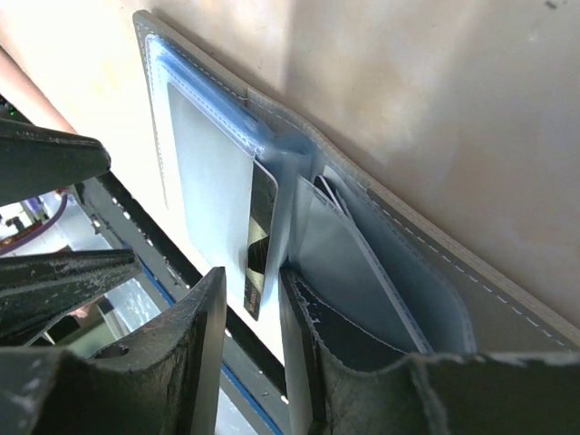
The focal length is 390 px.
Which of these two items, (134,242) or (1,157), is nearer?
(1,157)

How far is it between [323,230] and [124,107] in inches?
5.48

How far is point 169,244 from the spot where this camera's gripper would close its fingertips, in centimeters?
14.6

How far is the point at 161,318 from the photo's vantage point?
0.303 feet

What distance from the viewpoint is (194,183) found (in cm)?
14.7

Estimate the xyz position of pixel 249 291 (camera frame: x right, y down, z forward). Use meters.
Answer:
(-0.016, 0.029, 0.155)

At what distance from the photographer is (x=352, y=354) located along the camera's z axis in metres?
0.072

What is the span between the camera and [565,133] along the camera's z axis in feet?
0.203

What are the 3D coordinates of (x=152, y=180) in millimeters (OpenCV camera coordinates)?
(-78, -21, 219)

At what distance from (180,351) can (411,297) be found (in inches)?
2.14

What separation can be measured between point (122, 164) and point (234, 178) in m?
0.157

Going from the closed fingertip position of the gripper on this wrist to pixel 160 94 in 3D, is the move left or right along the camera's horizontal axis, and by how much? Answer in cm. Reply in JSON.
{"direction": "left", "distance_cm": 3.0}

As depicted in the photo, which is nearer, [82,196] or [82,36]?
[82,36]

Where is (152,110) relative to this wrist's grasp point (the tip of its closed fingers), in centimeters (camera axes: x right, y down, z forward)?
(-4.2, -6.5, 0.7)

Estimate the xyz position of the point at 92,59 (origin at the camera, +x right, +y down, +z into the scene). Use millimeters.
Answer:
(-101, -81, 193)

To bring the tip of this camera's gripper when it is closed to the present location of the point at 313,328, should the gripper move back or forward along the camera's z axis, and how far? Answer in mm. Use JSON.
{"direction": "back", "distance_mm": 61}

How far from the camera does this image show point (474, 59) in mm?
66

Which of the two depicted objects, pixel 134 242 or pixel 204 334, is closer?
pixel 204 334

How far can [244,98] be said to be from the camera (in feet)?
0.354

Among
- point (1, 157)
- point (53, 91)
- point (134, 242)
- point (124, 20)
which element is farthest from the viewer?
point (134, 242)

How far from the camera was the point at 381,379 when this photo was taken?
0.041 metres

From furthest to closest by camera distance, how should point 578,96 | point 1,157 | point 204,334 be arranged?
1. point 1,157
2. point 204,334
3. point 578,96

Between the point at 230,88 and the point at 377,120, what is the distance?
46 mm

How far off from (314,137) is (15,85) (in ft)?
1.175

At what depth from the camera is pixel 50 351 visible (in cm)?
3.2

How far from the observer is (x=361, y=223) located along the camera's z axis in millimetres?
96

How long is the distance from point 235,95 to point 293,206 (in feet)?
0.115
